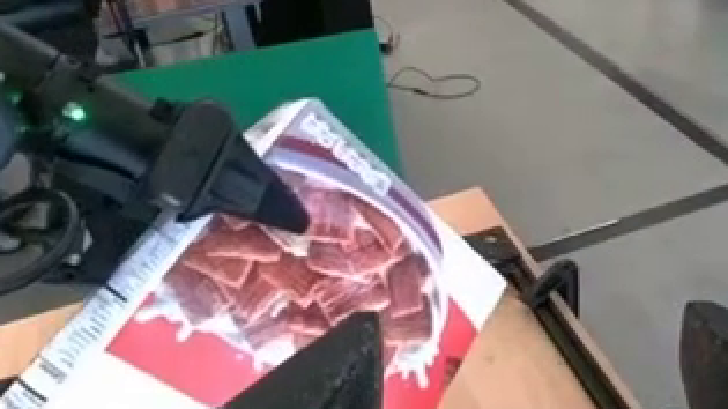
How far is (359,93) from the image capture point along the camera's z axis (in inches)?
78.38

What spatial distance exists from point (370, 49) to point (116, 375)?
64.65 inches

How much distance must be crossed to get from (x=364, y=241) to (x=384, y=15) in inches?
140.42

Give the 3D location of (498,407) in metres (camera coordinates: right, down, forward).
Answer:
(0.130, 0.195, 0.704)

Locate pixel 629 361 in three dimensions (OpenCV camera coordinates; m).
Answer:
(0.661, 0.390, 1.790)

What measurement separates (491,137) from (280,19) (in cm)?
102.7

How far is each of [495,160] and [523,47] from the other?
93.5 centimetres

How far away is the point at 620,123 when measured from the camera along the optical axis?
2.677 meters

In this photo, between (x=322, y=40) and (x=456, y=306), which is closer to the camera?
(x=456, y=306)

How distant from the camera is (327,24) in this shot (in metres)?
2.974

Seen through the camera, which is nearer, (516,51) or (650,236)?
(650,236)

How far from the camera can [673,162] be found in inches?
95.38

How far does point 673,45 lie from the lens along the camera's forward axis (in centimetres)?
312.3

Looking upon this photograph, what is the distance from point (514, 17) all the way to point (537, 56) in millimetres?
466

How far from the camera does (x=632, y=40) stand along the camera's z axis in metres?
3.204

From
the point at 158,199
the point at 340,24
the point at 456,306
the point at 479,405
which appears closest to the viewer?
the point at 158,199

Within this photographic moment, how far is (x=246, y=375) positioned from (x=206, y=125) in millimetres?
151

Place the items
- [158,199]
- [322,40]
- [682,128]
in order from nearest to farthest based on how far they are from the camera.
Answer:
[158,199] < [322,40] < [682,128]

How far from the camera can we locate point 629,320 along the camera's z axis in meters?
1.903

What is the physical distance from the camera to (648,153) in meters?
2.498

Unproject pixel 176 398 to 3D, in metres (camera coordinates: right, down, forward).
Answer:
(-0.103, 0.108, 0.430)

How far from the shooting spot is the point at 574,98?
289.0 cm

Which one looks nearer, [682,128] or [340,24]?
[682,128]
